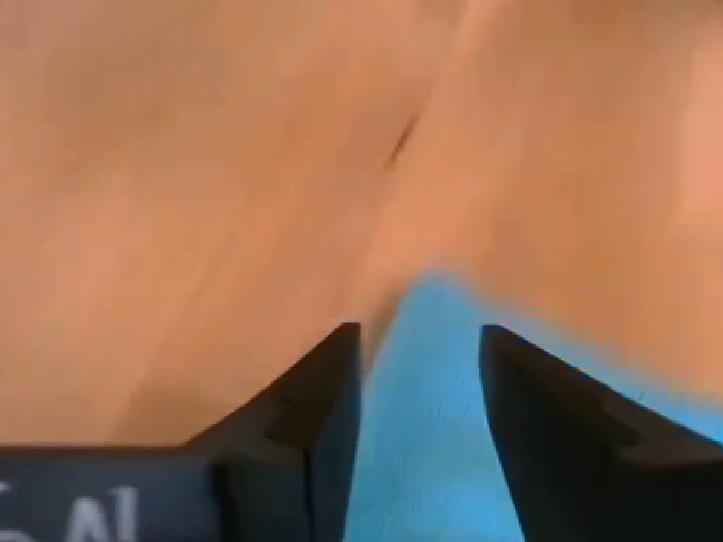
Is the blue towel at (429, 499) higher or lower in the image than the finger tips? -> lower
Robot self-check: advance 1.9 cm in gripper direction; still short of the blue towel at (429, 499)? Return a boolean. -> true
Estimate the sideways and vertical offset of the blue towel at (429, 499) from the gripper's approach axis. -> right 0.8 cm; down 7.5 cm
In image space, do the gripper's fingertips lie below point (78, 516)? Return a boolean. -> false
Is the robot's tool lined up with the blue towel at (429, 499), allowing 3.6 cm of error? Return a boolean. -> false
